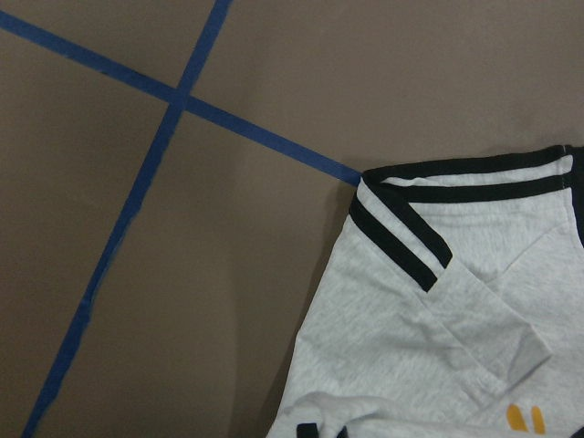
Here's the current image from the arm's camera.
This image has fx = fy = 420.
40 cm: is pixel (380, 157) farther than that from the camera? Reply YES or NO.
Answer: NO
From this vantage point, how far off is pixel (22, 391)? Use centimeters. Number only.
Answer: 24.9
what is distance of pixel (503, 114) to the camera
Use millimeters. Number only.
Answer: 296
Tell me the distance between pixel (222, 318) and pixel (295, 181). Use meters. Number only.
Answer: 0.099
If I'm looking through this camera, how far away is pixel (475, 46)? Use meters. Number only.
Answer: 0.295
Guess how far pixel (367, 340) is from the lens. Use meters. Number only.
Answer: 0.275
